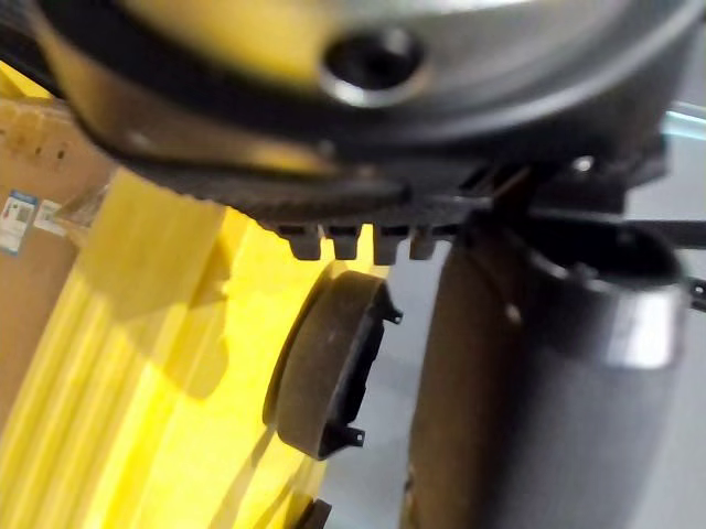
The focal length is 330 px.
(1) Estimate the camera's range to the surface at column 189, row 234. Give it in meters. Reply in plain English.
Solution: The camera is separated from the surface at column 189, row 234 by 0.106 m.
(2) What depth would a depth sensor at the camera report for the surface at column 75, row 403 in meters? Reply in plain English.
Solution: Looking through the camera, the surface at column 75, row 403 is about 0.103 m away.
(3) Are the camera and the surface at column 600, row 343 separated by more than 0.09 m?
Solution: Nope
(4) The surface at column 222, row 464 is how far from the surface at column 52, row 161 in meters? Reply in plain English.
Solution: A straight line from the surface at column 52, row 161 to the surface at column 222, row 464 would be 0.364 m long.
